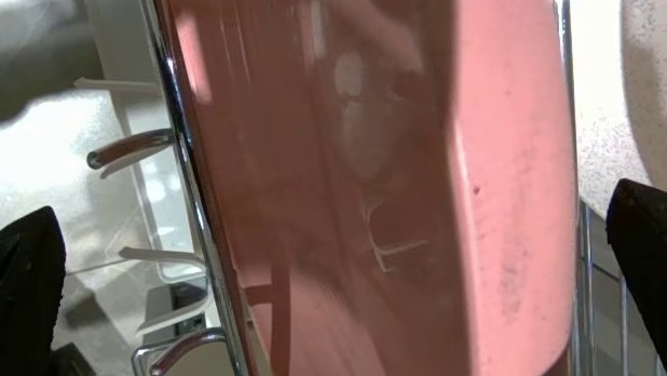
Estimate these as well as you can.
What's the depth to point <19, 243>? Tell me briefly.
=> The camera sees point <19, 243> at a depth of 10.3 cm.
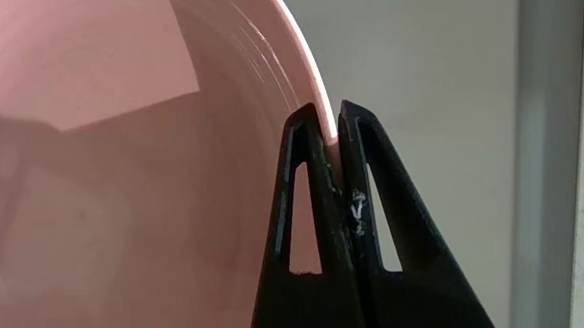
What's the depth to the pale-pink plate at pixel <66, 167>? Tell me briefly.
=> The camera sees the pale-pink plate at pixel <66, 167> at a depth of 18.5 cm.
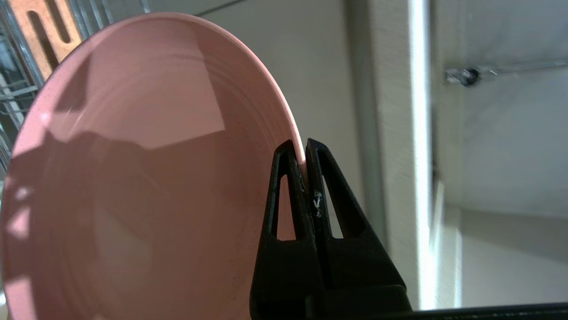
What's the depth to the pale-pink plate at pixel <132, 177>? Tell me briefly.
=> The camera sees the pale-pink plate at pixel <132, 177> at a depth of 18.4 cm.
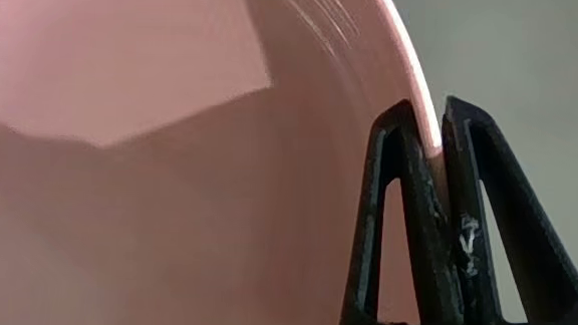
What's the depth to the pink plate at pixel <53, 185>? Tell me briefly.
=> The camera sees the pink plate at pixel <53, 185> at a depth of 19.9 cm.
